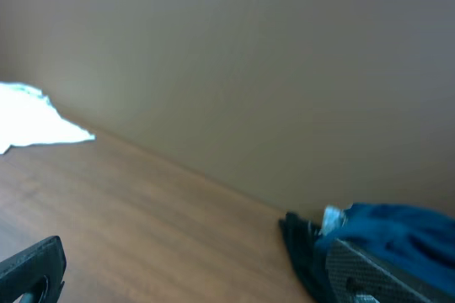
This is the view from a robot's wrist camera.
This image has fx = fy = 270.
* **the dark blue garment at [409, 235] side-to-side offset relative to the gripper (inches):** right by 11.2
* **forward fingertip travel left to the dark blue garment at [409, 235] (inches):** 8.7
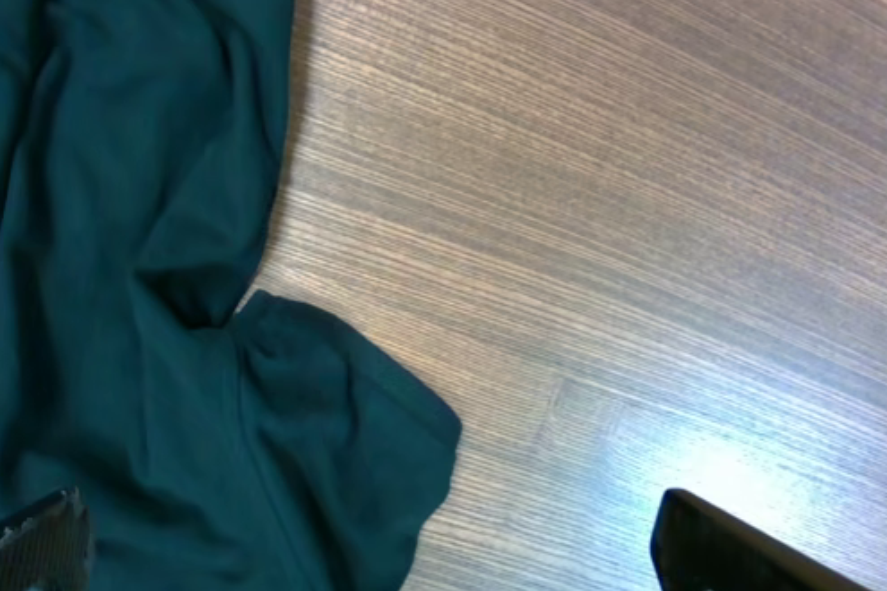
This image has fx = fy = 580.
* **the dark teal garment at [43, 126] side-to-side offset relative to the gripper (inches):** left by 5.5
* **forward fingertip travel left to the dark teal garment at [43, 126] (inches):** 7.1
